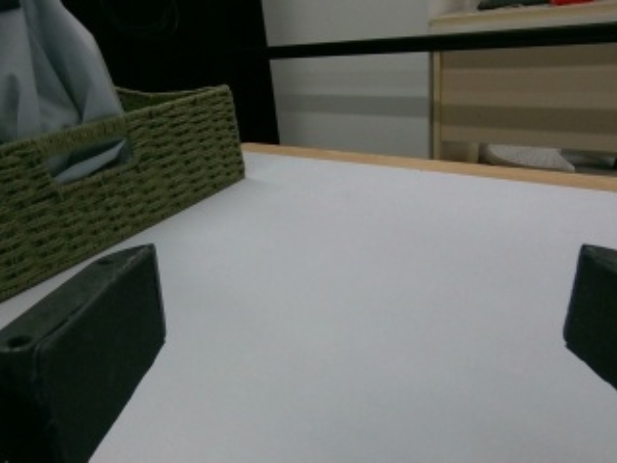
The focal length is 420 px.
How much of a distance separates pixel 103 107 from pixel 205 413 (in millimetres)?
317

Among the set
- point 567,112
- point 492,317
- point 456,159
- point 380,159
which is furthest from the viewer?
point 456,159

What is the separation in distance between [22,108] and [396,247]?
0.35 metres

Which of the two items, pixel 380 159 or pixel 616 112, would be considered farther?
pixel 616 112

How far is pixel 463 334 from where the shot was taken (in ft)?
0.82

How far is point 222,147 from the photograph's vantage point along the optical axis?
0.52 meters

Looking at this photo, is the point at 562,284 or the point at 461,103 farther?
the point at 461,103

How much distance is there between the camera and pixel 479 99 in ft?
4.76

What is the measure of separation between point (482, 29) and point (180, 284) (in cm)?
136.2

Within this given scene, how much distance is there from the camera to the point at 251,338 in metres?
0.28

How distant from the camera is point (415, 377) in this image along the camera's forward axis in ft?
0.75

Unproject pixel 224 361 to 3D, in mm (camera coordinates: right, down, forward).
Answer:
(-51, 80, 259)

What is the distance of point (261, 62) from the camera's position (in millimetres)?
1627

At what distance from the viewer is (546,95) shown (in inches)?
51.24

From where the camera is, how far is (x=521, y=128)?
1.40 m

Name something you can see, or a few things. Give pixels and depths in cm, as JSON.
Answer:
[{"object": "basket", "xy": [62, 182], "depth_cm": 38.2}, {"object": "white tabletop", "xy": [371, 290], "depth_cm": 30.4}]

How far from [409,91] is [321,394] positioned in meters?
1.50

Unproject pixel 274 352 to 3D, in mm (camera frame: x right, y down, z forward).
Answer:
(-21, 75, 261)
